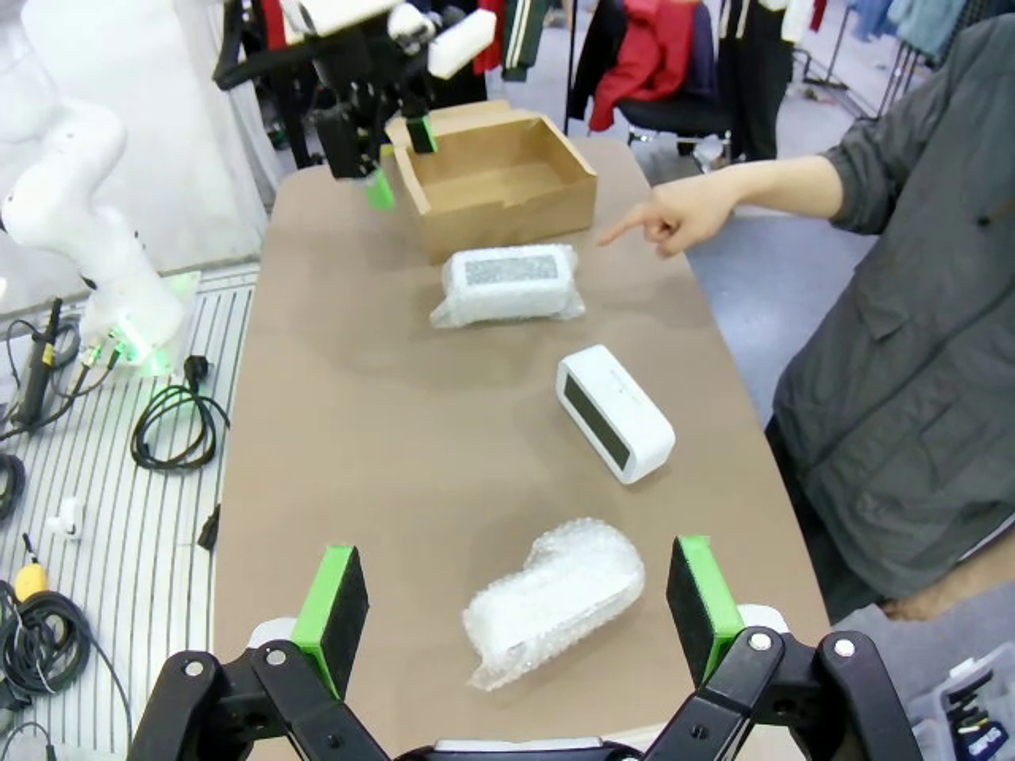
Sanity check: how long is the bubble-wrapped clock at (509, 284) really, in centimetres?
Based on the photo, the length of the bubble-wrapped clock at (509, 284) is estimated at 15.2 cm.
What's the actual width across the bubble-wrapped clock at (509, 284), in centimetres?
The span of the bubble-wrapped clock at (509, 284) from edge to edge is 9.0 cm.
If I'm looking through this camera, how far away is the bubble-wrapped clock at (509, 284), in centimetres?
The bubble-wrapped clock at (509, 284) is at a depth of 65.8 cm.
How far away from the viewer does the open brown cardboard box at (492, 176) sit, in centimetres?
In camera coordinates, the open brown cardboard box at (492, 176) has a depth of 87.3 cm.
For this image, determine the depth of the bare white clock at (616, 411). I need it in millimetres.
The range from the camera to the bare white clock at (616, 411) is 538 mm.
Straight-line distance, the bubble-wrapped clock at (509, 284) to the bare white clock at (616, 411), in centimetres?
A string stretched from the bubble-wrapped clock at (509, 284) to the bare white clock at (616, 411) would measure 21.1 cm.
